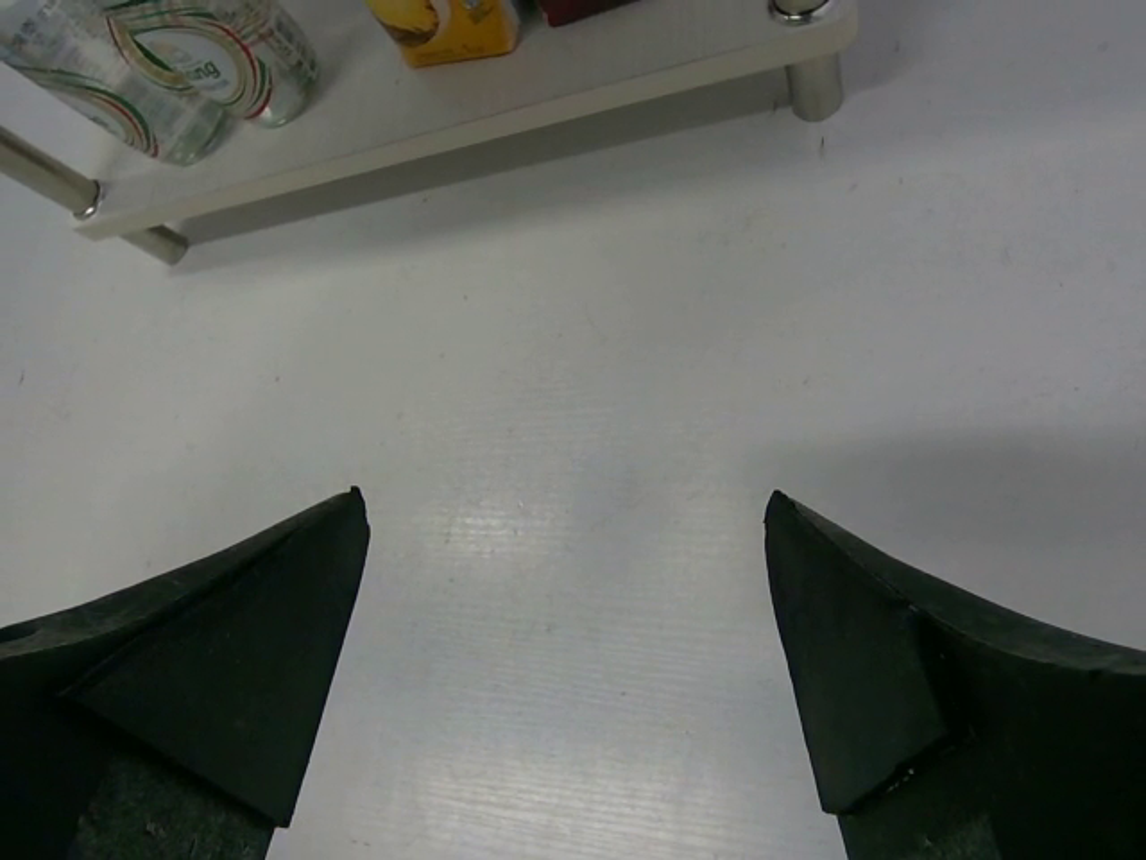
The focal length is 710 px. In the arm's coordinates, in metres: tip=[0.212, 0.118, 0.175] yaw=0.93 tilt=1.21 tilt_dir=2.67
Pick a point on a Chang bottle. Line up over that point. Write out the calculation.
Chang bottle: at (240, 52)
Spot straight below the gripper: (738, 580)
Error right in the image ≈ -0.219 m
Error up in the image ≈ 0.263 m
Image right, in the arm's axes = (cos(yaw), sin(yaw)) = (cos(0.93), sin(0.93)) = (0.598, 0.802)
Image up, in the arm's axes = (-sin(yaw), cos(yaw)) = (-0.802, 0.598)
Move = error right * image right + error up * image up = -0.219 * (0.598, 0.802) + 0.263 * (-0.802, 0.598) = (-0.342, -0.018) m
Target = tip + move = (0.212, 0.118) + (-0.342, -0.018) = (-0.130, 0.100) m
Distance to move = sqrt((-0.342)^2 + (-0.018)^2) = 0.342 m
Lined up to begin with (within 0.02 m)? 0.342 >= 0.02, so no
